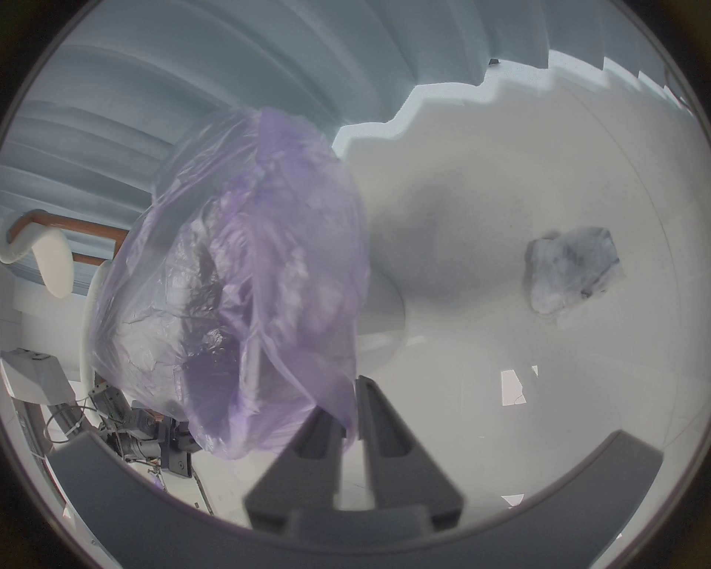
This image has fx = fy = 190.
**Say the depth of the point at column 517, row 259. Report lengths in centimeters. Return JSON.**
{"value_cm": 19.7}

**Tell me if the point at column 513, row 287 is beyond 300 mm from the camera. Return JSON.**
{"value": false}

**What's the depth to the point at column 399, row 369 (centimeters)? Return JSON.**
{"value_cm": 26.6}

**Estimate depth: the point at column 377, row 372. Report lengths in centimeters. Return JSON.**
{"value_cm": 28.6}

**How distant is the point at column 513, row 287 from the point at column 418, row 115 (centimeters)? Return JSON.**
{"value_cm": 37.4}

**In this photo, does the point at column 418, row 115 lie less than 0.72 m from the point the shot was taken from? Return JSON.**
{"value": true}

